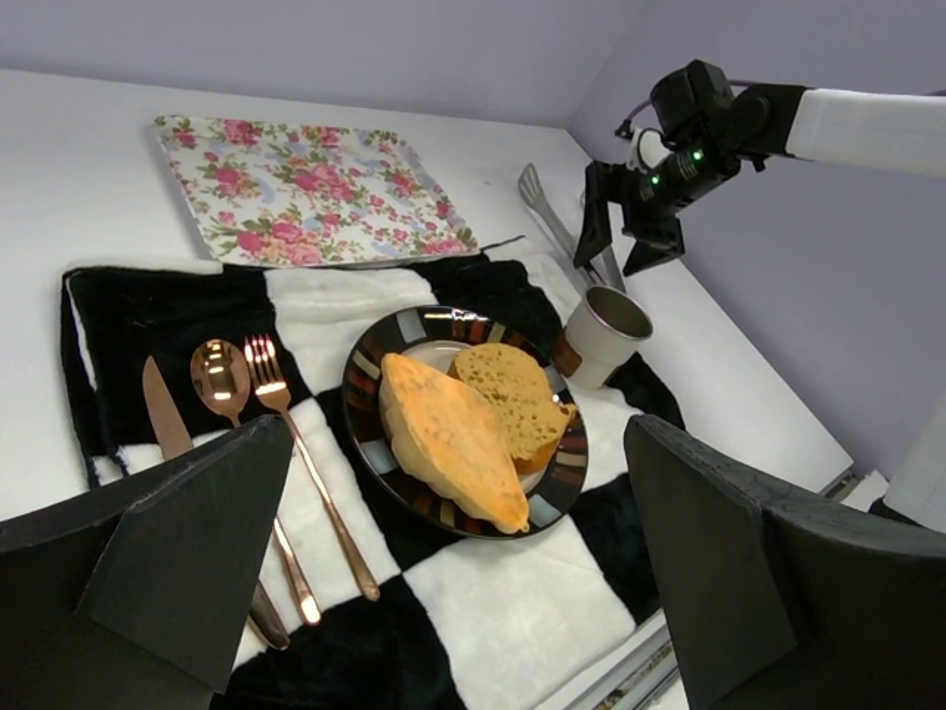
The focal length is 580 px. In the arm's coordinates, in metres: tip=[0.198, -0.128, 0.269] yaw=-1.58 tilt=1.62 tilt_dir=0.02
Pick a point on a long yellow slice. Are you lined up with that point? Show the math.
Long yellow slice: at (451, 440)
Going straight down, the gripper lands at: (275, 669)
Error right in the image ~ 0.083 m
Error up in the image ~ 0.150 m
Image right, in the arm's axes = (cos(yaw), sin(yaw)) = (cos(-1.58), sin(-1.58)) = (-0.009, -1.000)
Image up, in the arm's axes = (-sin(yaw), cos(yaw)) = (1.000, -0.009)
Move = error right * image right + error up * image up = 0.083 * (-0.009, -1.000) + 0.150 * (1.000, -0.009) = (0.149, -0.084) m
Goal = tip + move = (0.198, -0.128) + (0.149, -0.084) = (0.347, -0.212) m
Distance to move = sqrt(0.149**2 + (-0.084)**2) = 0.171 m
Lined up (within 0.02 m)? 0.171 >= 0.02, so no
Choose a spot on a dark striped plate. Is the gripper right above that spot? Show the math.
Dark striped plate: at (371, 432)
Going straight down, the gripper lands at: (275, 669)
Error right in the image ~ 0.032 m
Error up in the image ~ 0.162 m
Image right, in the arm's axes = (cos(yaw), sin(yaw)) = (cos(-1.58), sin(-1.58)) = (-0.009, -1.000)
Image up, in the arm's axes = (-sin(yaw), cos(yaw)) = (1.000, -0.009)
Move = error right * image right + error up * image up = 0.032 * (-0.009, -1.000) + 0.162 * (1.000, -0.009) = (0.162, -0.033) m
Goal = tip + move = (0.198, -0.128) + (0.162, -0.033) = (0.360, -0.161) m
Distance to move = sqrt(0.162**2 + (-0.033)**2) = 0.165 m
Lined up (within 0.02 m)? 0.165 >= 0.02, so no
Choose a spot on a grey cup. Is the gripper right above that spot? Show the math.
Grey cup: at (603, 333)
Going straight down, the gripper lands at: (275, 669)
Error right in the image ~ 0.221 m
Error up in the image ~ 0.293 m
Image right, in the arm's axes = (cos(yaw), sin(yaw)) = (cos(-1.58), sin(-1.58)) = (-0.009, -1.000)
Image up, in the arm's axes = (-sin(yaw), cos(yaw)) = (1.000, -0.009)
Move = error right * image right + error up * image up = 0.221 * (-0.009, -1.000) + 0.293 * (1.000, -0.009) = (0.291, -0.224) m
Goal = tip + move = (0.198, -0.128) + (0.291, -0.224) = (0.489, -0.352) m
Distance to move = sqrt(0.291**2 + (-0.224)**2) = 0.367 m
Lined up (within 0.02 m)? 0.367 >= 0.02, so no
